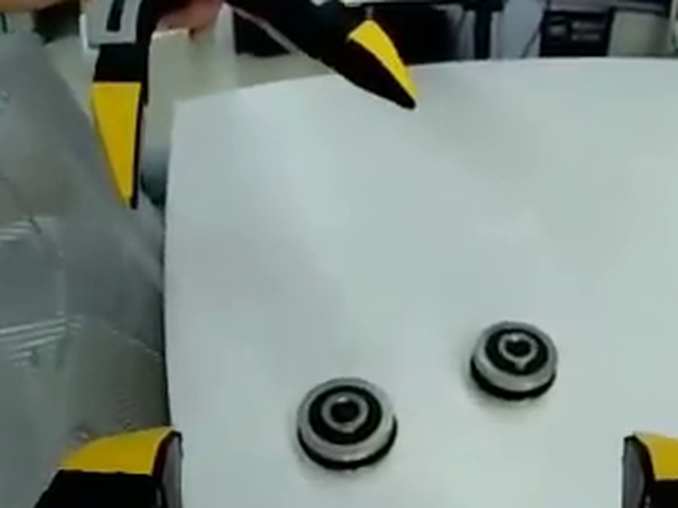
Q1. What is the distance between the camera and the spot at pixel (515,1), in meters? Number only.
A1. 1.823

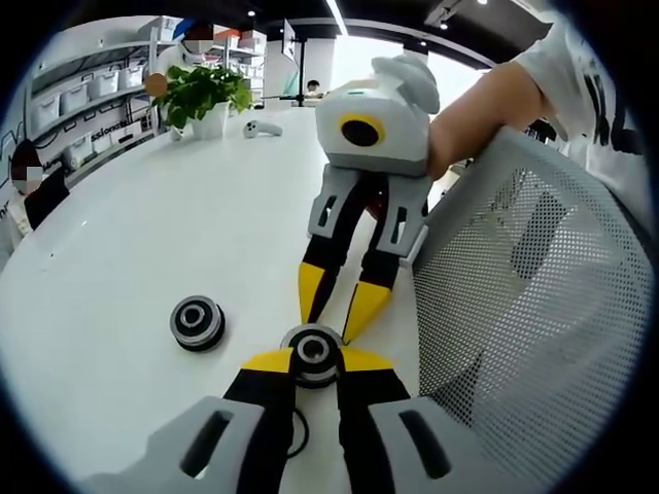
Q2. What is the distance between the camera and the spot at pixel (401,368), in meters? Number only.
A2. 0.136

